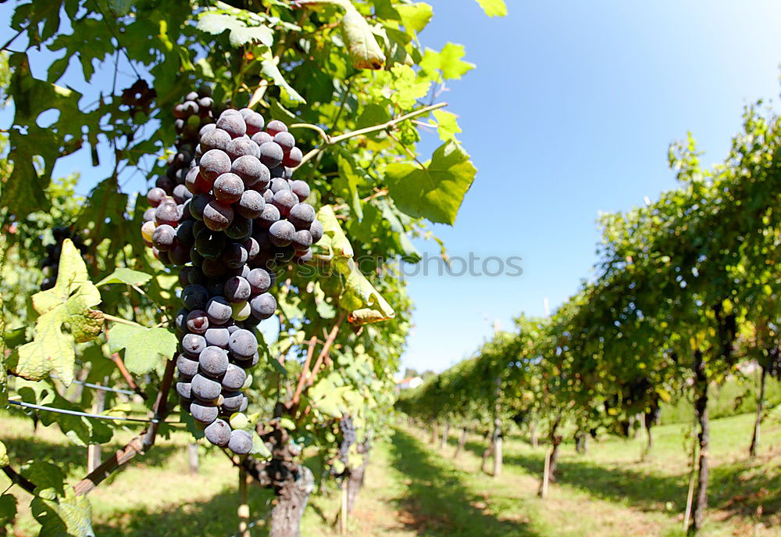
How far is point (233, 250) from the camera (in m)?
0.295
